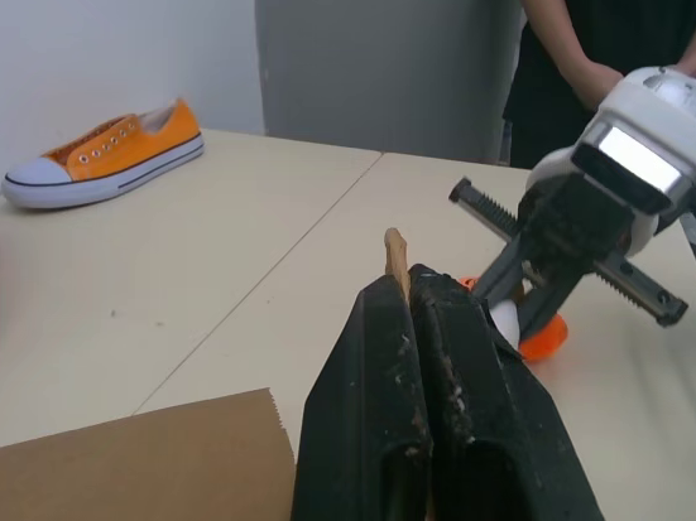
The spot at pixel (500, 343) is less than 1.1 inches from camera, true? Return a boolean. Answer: False
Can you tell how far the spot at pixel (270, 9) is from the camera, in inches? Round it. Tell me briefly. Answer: I'd estimate 36 inches.
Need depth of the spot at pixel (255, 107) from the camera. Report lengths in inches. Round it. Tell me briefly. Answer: Around 39 inches.
